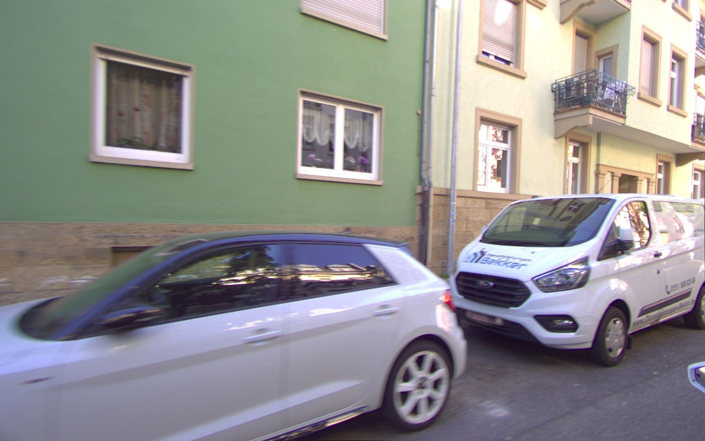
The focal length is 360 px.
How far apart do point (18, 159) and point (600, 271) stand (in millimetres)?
7382

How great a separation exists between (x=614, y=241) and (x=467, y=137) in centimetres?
555

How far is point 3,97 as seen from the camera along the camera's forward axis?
4.70 metres

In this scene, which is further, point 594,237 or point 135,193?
point 135,193

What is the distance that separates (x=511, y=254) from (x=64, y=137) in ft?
20.2

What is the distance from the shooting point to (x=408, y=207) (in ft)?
27.1

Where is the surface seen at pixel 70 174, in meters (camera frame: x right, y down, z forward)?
(-4.03, -0.66, 5.13)

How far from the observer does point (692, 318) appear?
215 inches

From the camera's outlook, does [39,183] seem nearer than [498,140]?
Yes

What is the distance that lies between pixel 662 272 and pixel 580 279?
196 cm

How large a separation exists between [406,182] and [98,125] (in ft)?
18.9

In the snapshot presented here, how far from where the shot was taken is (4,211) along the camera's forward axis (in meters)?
4.80

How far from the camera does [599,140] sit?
40.0 feet

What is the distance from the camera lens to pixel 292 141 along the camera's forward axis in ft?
22.2

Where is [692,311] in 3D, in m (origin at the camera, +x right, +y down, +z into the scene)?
(5.10, 1.29, 5.47)

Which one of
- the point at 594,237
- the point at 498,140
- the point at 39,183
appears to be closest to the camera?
the point at 594,237

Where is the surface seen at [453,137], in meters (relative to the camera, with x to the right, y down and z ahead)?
(2.32, -1.95, 8.55)

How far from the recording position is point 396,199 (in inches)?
319

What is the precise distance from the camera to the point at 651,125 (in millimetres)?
12134

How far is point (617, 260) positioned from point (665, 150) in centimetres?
1509

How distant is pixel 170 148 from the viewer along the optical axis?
19.8 ft

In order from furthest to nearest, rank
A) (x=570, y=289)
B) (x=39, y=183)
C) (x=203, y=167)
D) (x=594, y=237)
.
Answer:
(x=203, y=167)
(x=39, y=183)
(x=594, y=237)
(x=570, y=289)

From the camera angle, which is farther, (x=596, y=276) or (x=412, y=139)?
(x=412, y=139)
